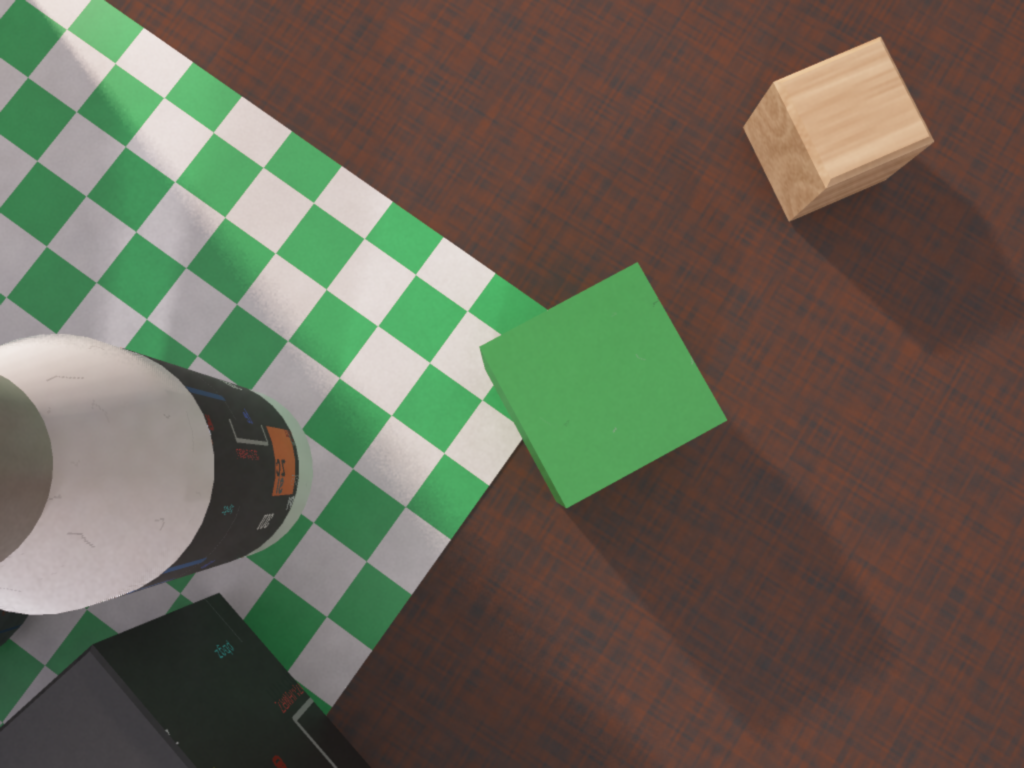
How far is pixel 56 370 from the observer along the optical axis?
12.5 cm

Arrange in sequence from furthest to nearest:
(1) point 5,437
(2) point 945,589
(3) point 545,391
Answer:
(2) point 945,589, (3) point 545,391, (1) point 5,437

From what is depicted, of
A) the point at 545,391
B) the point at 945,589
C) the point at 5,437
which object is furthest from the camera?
the point at 945,589

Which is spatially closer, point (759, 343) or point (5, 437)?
point (5, 437)

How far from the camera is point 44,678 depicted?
21.9 centimetres

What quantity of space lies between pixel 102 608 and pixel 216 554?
7.3cm

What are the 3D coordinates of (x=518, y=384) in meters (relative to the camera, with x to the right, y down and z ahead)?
(0.001, 0.000, 0.186)

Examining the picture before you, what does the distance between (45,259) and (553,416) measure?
0.504 ft

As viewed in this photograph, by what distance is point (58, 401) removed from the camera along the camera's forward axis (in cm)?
12.0

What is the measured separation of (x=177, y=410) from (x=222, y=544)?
0.04m

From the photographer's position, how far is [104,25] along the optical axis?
238 mm

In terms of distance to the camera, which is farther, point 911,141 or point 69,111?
point 69,111

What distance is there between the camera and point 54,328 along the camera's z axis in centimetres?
22.9

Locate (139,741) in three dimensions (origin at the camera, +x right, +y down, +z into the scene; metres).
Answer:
(-0.068, 0.066, 0.151)

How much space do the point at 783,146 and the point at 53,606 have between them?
194 mm

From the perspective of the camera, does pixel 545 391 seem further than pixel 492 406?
No

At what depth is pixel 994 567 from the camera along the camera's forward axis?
22.3 cm

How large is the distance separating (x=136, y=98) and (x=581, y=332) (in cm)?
15.0

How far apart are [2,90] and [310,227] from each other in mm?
98

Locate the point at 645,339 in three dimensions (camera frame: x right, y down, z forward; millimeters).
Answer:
(30, -10, 187)

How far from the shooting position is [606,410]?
0.18 meters

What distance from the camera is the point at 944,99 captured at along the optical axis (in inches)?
9.32

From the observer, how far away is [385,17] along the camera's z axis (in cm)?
23.9
